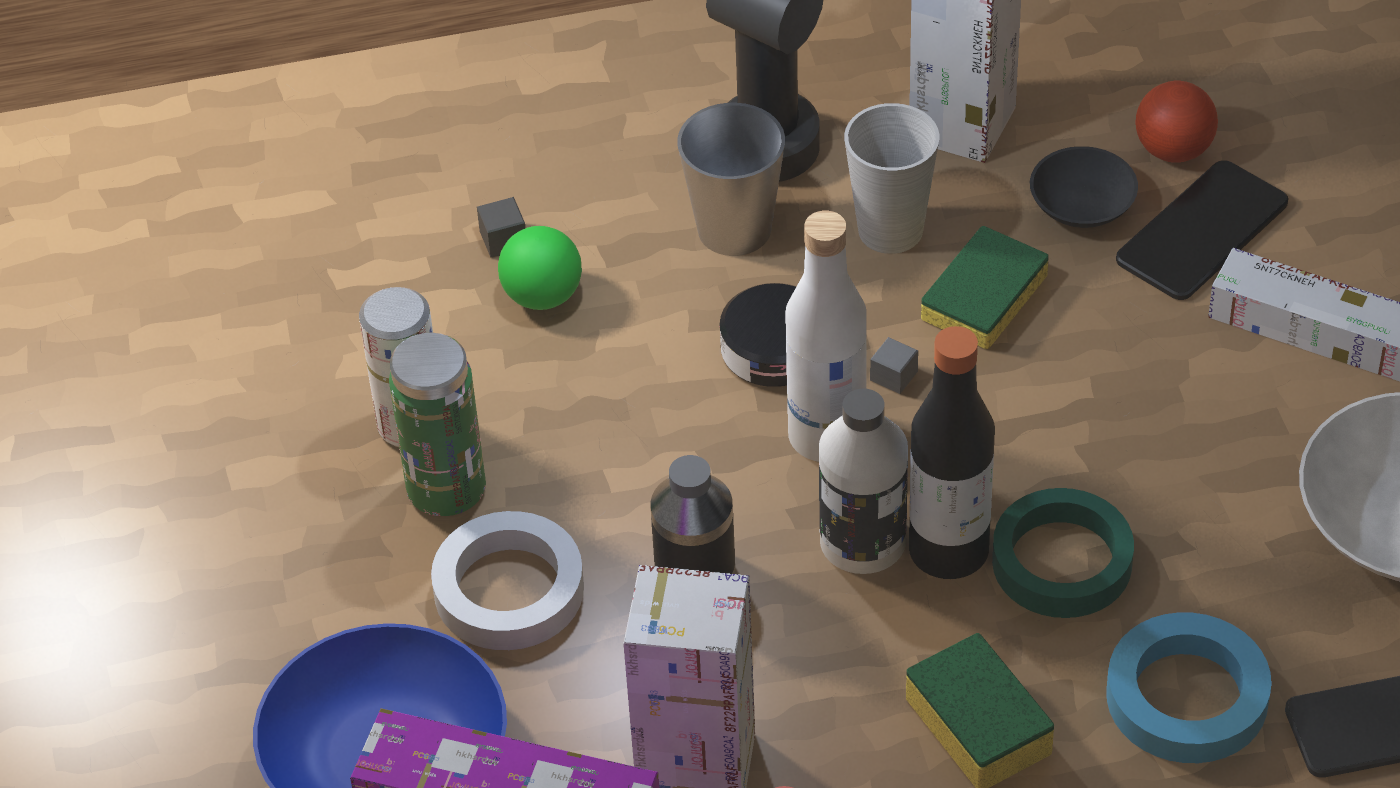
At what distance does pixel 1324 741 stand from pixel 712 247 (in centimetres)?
65.8

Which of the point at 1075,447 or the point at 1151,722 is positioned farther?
the point at 1075,447

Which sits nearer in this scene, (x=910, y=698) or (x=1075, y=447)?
(x=910, y=698)

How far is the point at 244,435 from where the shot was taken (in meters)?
2.62

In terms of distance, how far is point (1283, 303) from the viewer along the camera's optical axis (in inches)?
103.14

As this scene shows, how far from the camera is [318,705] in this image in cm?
243.6

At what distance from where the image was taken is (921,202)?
2683 mm

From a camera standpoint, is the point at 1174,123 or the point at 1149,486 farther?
the point at 1174,123

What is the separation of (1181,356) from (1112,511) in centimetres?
18.8

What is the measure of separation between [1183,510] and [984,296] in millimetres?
245

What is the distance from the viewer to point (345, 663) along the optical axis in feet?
8.04

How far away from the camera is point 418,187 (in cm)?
278.8

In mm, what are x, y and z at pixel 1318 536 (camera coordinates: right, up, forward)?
(462, -106, 2518)

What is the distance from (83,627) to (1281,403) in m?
0.93

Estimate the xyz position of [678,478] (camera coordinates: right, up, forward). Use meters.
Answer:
(-0.015, -0.061, 2.419)

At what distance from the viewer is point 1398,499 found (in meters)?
2.53

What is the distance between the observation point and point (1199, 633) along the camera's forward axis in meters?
2.43
